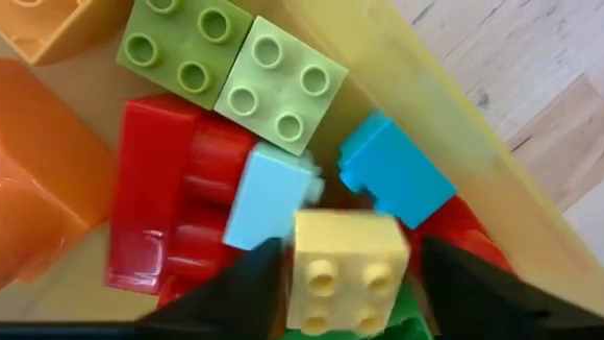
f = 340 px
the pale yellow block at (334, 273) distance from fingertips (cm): 2.1
